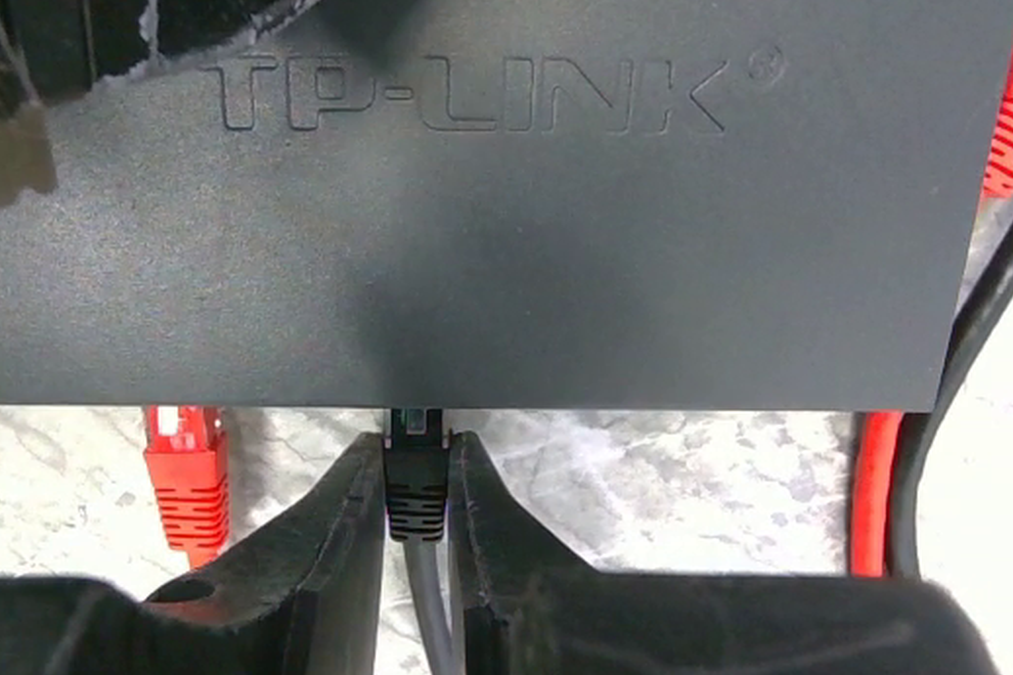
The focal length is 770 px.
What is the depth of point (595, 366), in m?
0.121
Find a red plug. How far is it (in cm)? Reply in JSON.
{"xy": [186, 441], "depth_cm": 13.9}
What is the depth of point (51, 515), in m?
0.162
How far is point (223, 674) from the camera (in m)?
0.048
